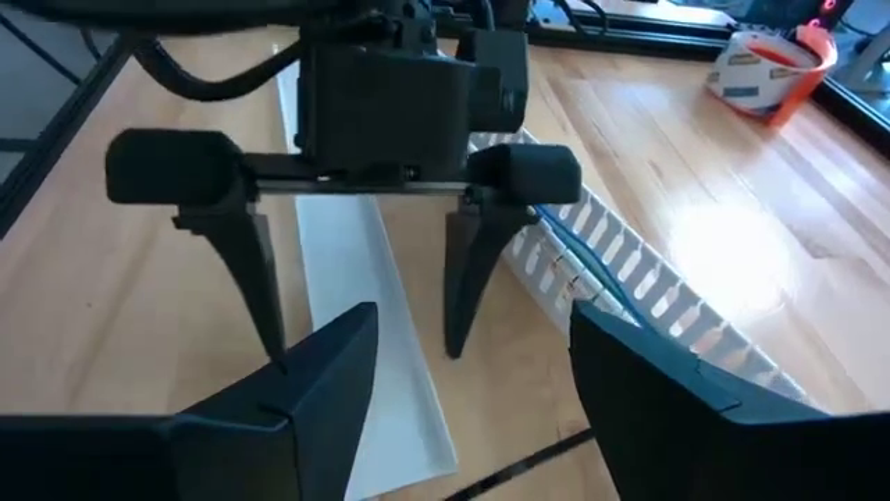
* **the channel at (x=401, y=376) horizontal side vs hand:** left
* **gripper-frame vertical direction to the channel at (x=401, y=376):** down
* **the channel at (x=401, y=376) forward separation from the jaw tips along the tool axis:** 9 cm
